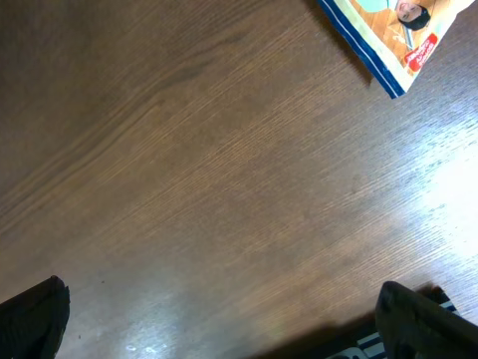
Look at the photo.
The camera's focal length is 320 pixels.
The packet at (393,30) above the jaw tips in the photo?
yes
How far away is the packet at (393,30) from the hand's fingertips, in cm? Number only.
23.6
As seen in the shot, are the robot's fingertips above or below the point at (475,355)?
above
